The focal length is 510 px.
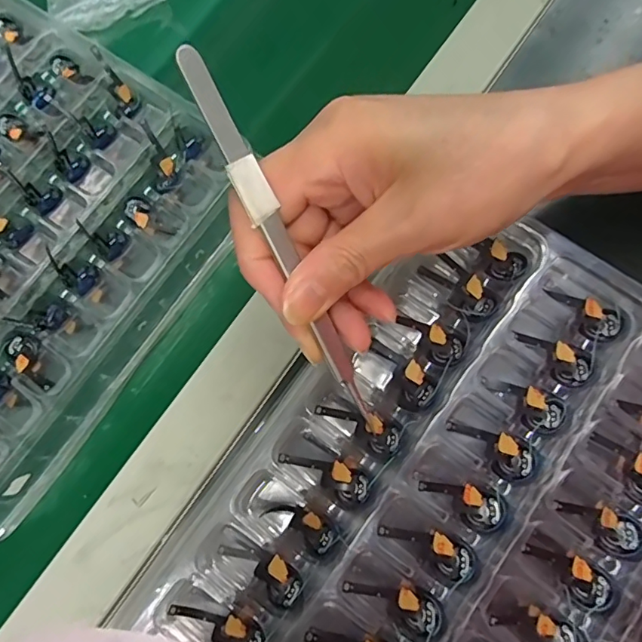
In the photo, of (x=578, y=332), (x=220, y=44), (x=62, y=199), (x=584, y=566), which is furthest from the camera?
(x=220, y=44)

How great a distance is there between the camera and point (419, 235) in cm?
17.5

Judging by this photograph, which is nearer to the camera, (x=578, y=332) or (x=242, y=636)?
(x=242, y=636)

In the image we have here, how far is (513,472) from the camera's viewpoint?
8.37 inches

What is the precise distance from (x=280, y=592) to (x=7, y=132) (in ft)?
0.959

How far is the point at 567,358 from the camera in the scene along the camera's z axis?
0.223 m

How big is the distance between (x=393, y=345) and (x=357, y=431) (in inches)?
1.58

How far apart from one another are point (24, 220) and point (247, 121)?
591mm

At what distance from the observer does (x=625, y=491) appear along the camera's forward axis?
8.42 inches

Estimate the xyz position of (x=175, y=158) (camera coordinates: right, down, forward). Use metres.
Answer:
(-0.083, -0.093, 0.292)

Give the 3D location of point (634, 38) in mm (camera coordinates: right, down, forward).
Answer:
(212, -191, 351)

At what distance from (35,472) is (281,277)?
0.179 metres

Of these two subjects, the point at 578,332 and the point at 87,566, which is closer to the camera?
the point at 578,332

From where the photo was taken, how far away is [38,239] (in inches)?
11.24

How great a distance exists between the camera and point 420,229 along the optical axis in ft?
0.570

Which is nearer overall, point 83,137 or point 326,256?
point 326,256

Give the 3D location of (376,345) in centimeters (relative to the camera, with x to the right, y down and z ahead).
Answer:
(2.4, 1.0, 22.2)

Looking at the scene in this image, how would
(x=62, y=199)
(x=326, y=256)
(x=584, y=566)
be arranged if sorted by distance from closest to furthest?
1. (x=326, y=256)
2. (x=584, y=566)
3. (x=62, y=199)

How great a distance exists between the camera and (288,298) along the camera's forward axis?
0.570ft

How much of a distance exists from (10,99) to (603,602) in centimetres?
39.6

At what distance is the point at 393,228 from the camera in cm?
17.4

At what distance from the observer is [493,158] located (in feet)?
0.550

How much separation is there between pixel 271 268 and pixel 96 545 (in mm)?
187
